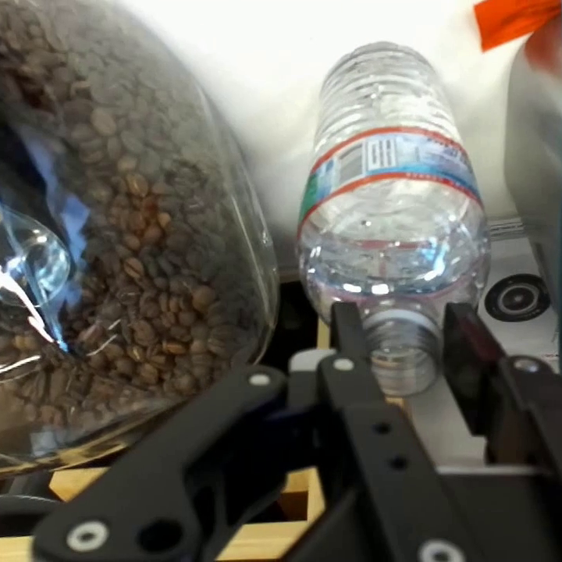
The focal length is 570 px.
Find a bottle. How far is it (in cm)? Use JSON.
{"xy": [393, 229], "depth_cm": 18.1}
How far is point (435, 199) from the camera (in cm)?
18.3
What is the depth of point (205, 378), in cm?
25.9
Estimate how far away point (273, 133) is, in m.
0.33
